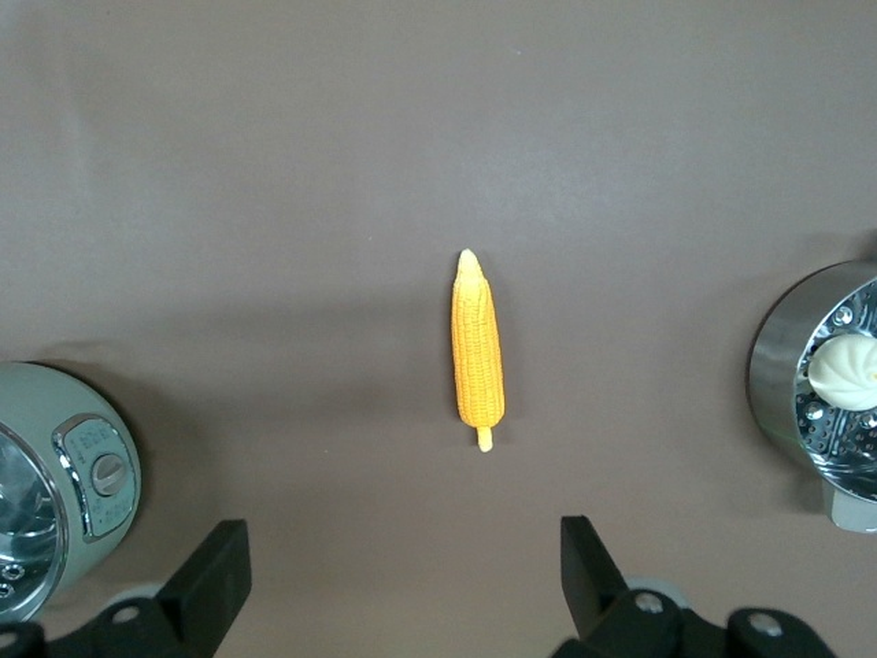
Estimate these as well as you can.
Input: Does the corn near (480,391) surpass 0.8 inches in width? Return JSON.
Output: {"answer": true}
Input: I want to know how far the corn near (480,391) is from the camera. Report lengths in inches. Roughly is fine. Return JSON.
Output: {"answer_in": 21}
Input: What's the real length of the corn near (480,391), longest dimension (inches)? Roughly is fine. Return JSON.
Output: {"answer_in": 8}
